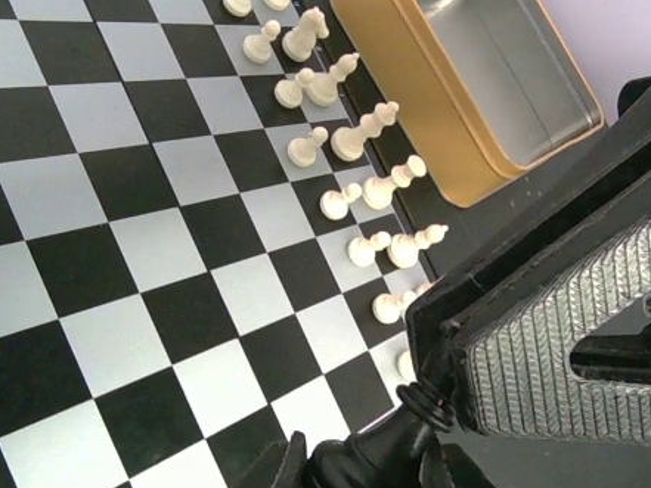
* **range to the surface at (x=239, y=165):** 28.8cm.
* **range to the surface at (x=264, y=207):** 28.6cm.
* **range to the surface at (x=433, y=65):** 36.7cm.
